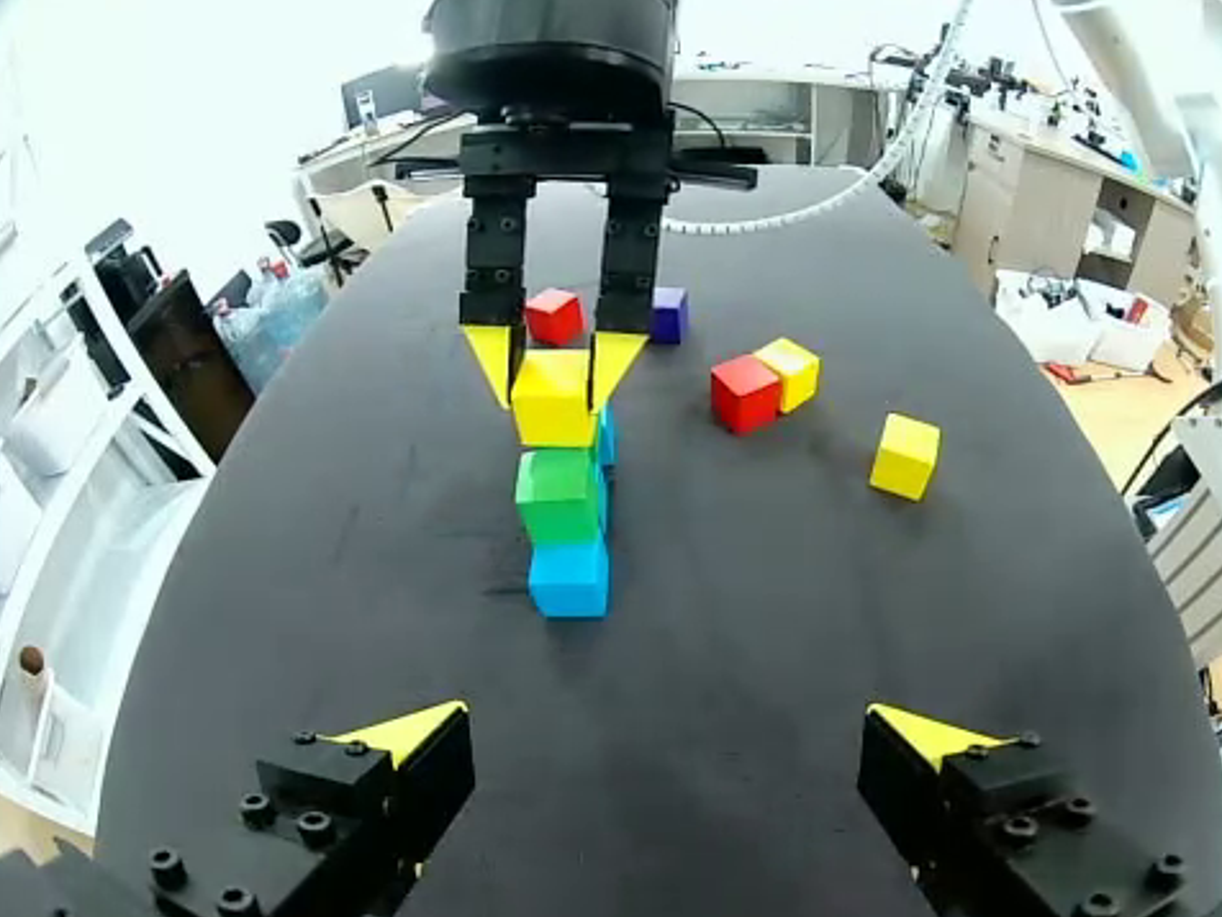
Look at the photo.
Input: Before I do anything, I need to know how wide the red cube at (745, 394) is. I need it in cm.
Output: Somewhere near 3.9 cm.
Input: depth of the green cube at (555, 489)
I need it in cm.
Output: Depth: 22.0 cm.
Input: What's the depth to the red cube at (745, 394) (cm)?
Output: Somewhere near 29.6 cm.
Input: Say how far the red cube at (745, 394) is from the green cube at (555, 489). I need it in cm.
Output: Just about 13.1 cm.
Input: Width of the blue cube at (568, 574) please. I need it in cm.
Output: Close to 3.4 cm.
Input: How do the blue cube at (568, 574) and the small purple cube at (671, 312) compare, which is closer to the camera?
Output: The blue cube is closest.
Input: Please give distance of the blue cube at (568, 574) from the small purple cube at (671, 312). I need it in cm.
Output: Approximately 21.5 cm.
